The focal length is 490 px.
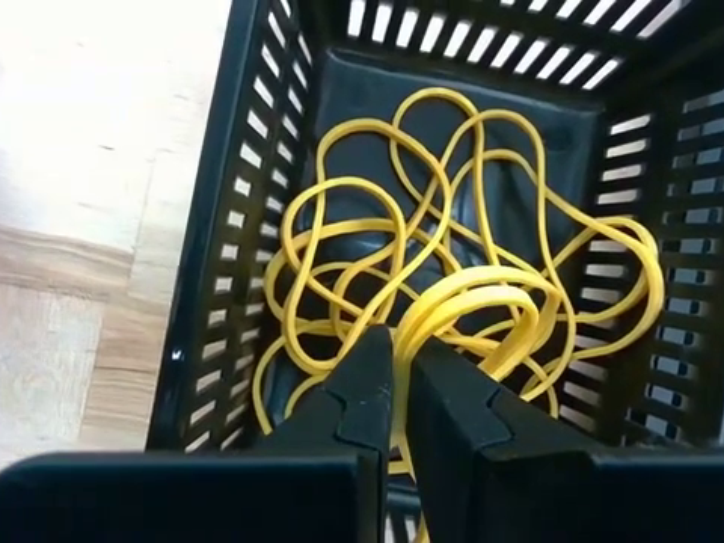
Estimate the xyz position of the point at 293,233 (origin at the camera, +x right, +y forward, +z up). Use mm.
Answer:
(-19, 137, 11)

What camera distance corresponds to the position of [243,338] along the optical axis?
0.125 meters

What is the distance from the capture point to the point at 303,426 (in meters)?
0.065

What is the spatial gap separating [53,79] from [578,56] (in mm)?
147

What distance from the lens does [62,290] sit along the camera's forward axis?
14.0 cm

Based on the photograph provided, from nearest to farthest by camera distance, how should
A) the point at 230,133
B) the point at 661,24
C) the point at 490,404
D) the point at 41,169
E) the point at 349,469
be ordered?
1. the point at 349,469
2. the point at 490,404
3. the point at 230,133
4. the point at 661,24
5. the point at 41,169

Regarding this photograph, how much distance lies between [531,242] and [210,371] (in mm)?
97

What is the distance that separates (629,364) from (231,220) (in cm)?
10.3

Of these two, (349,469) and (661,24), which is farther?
(661,24)

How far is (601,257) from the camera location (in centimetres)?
13.9

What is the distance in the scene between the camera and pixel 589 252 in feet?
0.469

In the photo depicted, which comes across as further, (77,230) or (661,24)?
(77,230)

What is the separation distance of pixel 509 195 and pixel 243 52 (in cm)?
8.8

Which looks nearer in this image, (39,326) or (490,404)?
(490,404)

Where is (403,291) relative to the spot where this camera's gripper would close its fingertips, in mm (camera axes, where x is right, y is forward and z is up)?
(3, 33, 12)

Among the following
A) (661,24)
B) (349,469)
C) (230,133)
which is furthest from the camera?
(661,24)

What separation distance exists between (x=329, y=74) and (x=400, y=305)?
0.229 feet

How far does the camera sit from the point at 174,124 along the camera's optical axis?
14.2cm

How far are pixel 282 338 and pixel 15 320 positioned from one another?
0.255 ft

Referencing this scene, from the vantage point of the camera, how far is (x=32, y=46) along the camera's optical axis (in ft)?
0.456

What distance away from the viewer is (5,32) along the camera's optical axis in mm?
138

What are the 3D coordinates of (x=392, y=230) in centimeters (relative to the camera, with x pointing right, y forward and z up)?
(0.9, 14.2, 1.2)

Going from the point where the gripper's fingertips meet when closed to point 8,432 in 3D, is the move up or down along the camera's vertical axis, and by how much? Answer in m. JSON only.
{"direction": "down", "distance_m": 0.028}

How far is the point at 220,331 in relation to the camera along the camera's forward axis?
0.107 meters

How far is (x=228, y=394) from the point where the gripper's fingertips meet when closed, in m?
0.045

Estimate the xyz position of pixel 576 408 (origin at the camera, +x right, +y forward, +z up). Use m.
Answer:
(0.061, 0.140, -0.039)

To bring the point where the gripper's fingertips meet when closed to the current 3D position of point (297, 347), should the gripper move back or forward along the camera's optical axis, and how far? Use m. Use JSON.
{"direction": "forward", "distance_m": 0.024}
